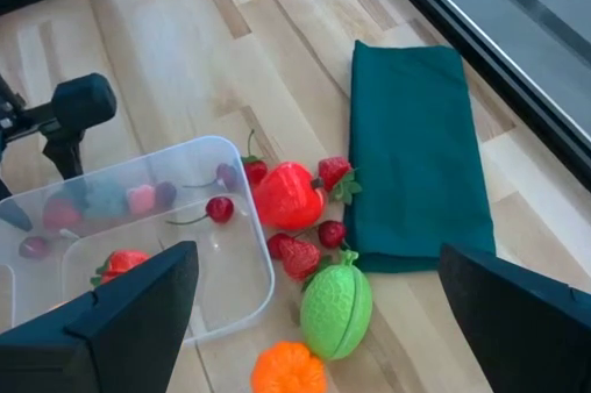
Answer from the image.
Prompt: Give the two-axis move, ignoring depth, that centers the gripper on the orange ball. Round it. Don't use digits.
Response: Left: one centimetre, down: fifteen centimetres

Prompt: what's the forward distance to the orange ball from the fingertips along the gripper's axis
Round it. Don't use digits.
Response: Ten centimetres

